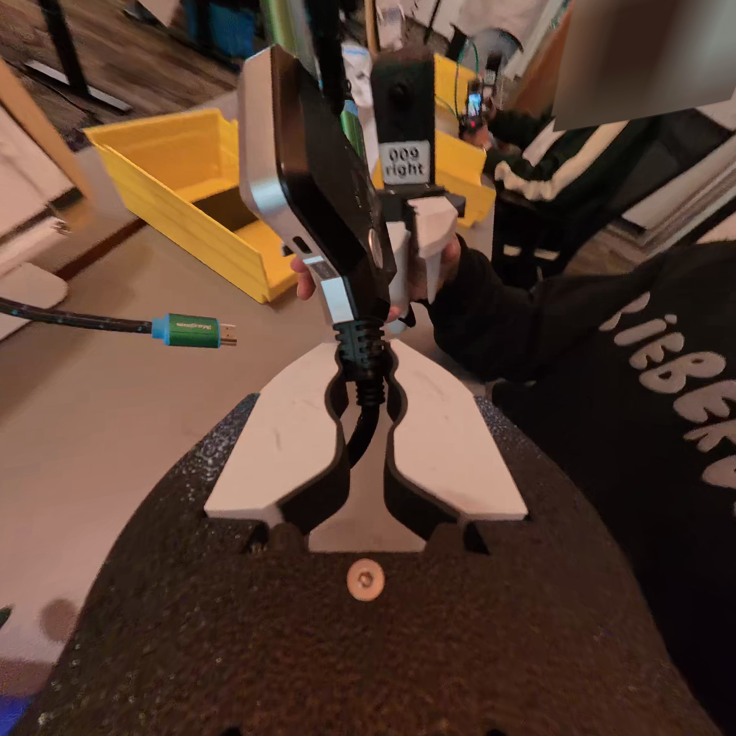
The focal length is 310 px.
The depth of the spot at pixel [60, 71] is 1.804 m.
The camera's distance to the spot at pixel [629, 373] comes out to 0.330 m.
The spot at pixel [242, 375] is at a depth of 0.386 m.
